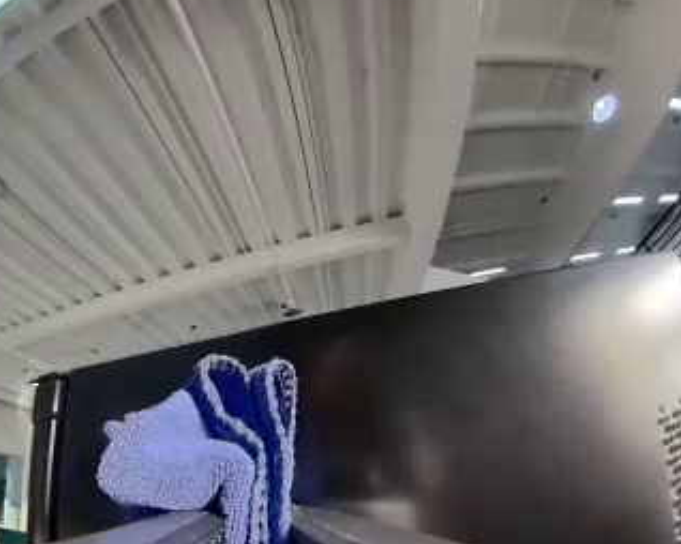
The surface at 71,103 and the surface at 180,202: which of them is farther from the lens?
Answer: The surface at 180,202 is farther.
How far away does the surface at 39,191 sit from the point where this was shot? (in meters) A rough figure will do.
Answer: Estimated at 1.5 m.
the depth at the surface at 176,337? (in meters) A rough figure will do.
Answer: Looks like 3.3 m.
